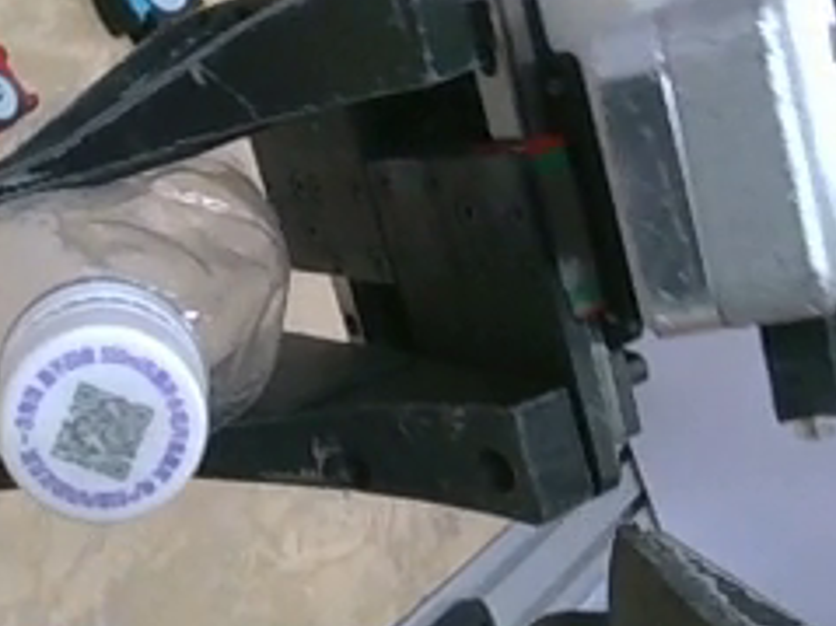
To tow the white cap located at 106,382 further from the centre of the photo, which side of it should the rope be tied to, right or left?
left

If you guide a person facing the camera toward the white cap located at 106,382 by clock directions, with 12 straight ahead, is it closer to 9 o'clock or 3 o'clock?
3 o'clock

